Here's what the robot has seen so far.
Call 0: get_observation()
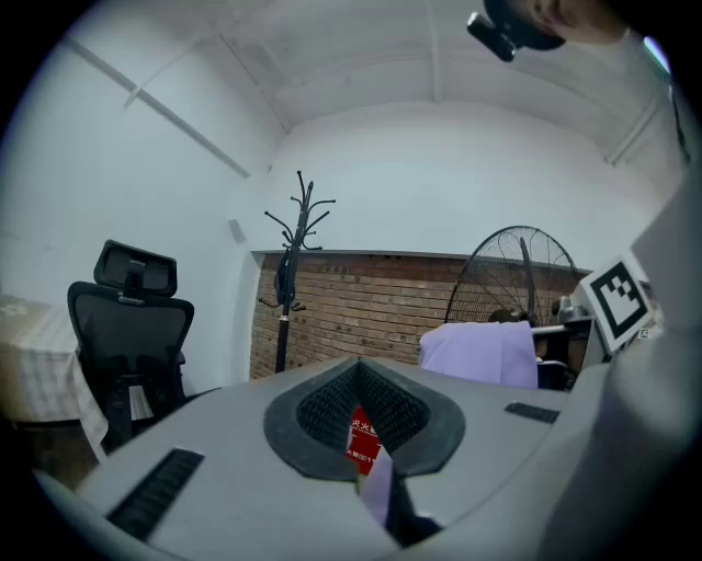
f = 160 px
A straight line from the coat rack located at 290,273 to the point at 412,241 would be 69.6 centimetres long.
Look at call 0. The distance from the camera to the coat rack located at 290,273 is 78.8 centimetres.
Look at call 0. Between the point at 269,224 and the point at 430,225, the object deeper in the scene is the point at 269,224.
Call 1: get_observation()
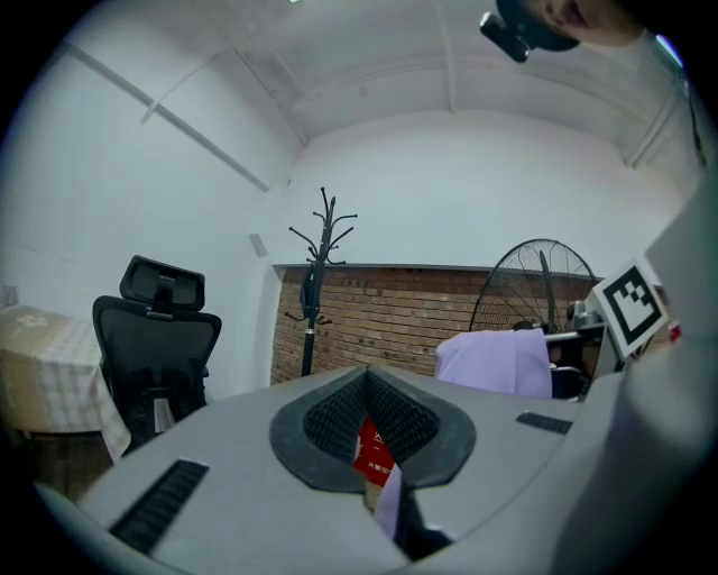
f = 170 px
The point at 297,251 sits 135.5 centimetres from the camera.
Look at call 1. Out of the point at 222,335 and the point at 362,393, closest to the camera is the point at 362,393.
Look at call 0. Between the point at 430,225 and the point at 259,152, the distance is 183.9 centimetres.
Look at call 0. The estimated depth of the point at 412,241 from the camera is 91.4 centimetres.
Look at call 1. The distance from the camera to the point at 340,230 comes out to 122.4 centimetres.
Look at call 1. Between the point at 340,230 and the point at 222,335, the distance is 126.2 centimetres.
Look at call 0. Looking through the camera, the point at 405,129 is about 109.6 centimetres away.
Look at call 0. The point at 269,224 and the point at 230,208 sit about 40.6 centimetres from each other.
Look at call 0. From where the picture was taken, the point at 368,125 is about 123.2 centimetres away.
